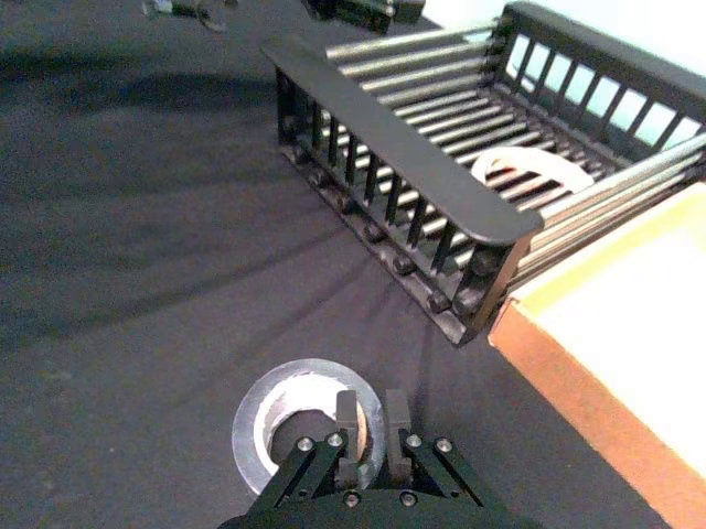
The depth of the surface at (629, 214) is 28.1 cm.
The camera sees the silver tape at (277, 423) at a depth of 19.2 cm.
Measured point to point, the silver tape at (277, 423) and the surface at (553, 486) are 12.8 cm apart.
